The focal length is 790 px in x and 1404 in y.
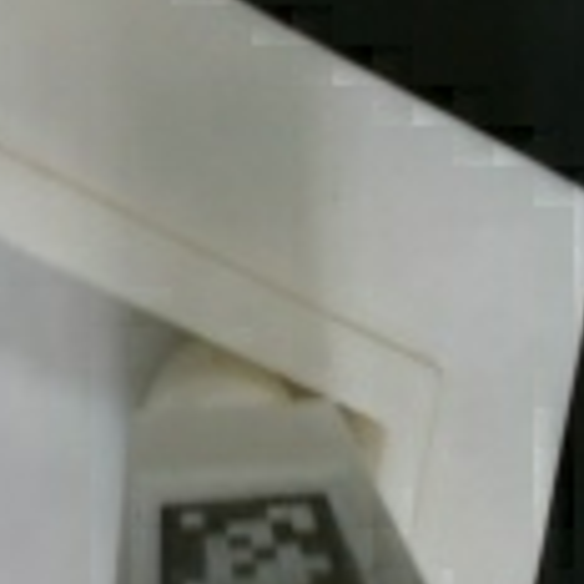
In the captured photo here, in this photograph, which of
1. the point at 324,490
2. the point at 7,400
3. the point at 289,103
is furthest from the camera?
the point at 7,400

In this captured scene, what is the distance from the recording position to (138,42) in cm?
10.9

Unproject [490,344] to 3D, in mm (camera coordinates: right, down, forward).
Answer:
(30, 5, 123)

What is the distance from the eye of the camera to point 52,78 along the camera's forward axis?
10.8cm

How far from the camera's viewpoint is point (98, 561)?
0.14 meters

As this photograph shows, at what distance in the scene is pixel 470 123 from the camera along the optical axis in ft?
0.49

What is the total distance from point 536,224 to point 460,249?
0.038 ft

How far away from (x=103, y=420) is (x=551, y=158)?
0.283ft

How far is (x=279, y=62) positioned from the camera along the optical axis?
0.11m

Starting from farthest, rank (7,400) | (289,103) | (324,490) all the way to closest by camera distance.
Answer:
1. (7,400)
2. (289,103)
3. (324,490)

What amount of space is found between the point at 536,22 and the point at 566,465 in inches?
1.87

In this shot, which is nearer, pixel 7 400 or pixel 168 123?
pixel 168 123

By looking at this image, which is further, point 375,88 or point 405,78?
point 405,78

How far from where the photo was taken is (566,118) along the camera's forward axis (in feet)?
0.50

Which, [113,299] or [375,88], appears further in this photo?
[113,299]

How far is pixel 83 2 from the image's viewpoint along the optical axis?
10.8 centimetres

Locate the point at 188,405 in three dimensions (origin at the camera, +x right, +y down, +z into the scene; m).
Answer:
(-0.016, 0.010, 0.126)

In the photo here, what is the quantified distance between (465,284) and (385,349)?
0.01 m

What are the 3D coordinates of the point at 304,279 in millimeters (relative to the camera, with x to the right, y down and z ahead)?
(2, -1, 117)

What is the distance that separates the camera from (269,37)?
11.3cm

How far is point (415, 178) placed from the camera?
0.12m

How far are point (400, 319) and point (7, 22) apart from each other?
6.1 centimetres
